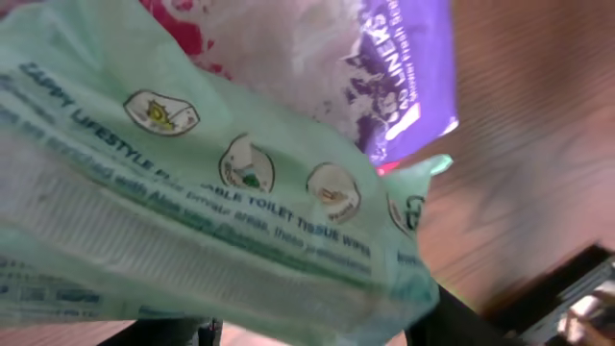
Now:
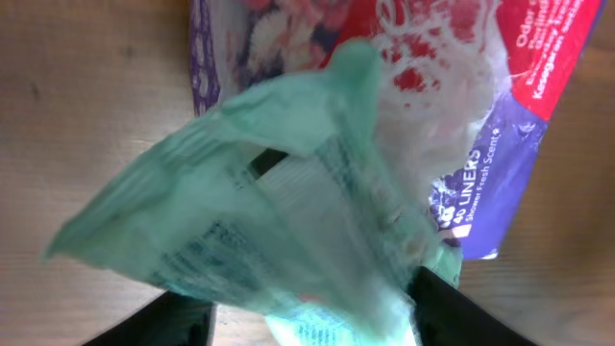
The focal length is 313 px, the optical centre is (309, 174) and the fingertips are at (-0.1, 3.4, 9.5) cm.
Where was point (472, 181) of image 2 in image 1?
[393, 53]
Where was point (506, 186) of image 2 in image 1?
[432, 40]
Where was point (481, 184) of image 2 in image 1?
[406, 51]
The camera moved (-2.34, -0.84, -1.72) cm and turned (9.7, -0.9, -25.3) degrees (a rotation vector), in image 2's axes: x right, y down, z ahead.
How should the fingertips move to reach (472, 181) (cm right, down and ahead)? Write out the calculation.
Match in image 1: (393, 53)
Lens distortion: small
With the camera's turn undone = (393, 53) rotated by (-9.7, 0.9, 25.3) degrees = (426, 155)
Shift in x = 426 - 472 = -46 px
Pixels from centre = 426 - 309 = 117 px
Depth = (focal length * move right - pixels from centre * move ahead) / shift = (313 * (-2.34) - 117 * (-1.72)) / (-46) = (-732.42 - (-201.24)) / (-46) = -531.18 / (-46) = 11.5 cm
Right of the camera = (x - centre x) * depth / focal length = (472 - 309) * 11.5 / 313 = 6.0 cm
Down from the camera = (y - centre y) * depth / focal length = (181 - 174) * 11.5 / 313 = 0.3 cm
From the fingertips = (right, down, depth) - fingertips = (6.0, 0.3, 11.5) - (-0.1, 3.4, 9.5) = (6.1, -3.1, 2.0) cm
Would closing now pinch that exact spot? no
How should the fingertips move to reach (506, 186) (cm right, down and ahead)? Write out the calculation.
Match in image 1: (432, 40)
Lens distortion: small
With the camera's turn undone = (432, 40) rotated by (-9.7, 0.9, 25.3) degrees = (465, 159)
Shift in x = 465 - 506 = -41 px
Pixels from centre = 465 - 309 = 156 px
Depth = (focal length * move right - pixels from centre * move ahead) / shift = (313 * (-2.34) - 156 * (-1.72)) / (-41) = (-732.42 - (-268.32)) / (-41) = -464.1 / (-41) = 11.3 cm
Right of the camera = (x - centre x) * depth / focal length = (506 - 309) * 11.3 / 313 = 7.1 cm
Down from the camera = (y - centre y) * depth / focal length = (186 - 174) * 11.3 / 313 = 0.4 cm
From the fingertips = (right, down, depth) - fingertips = (7.1, 0.4, 11.3) - (-0.1, 3.4, 9.5) = (7.2, -3.0, 1.8) cm
Would closing now pinch that exact spot? no
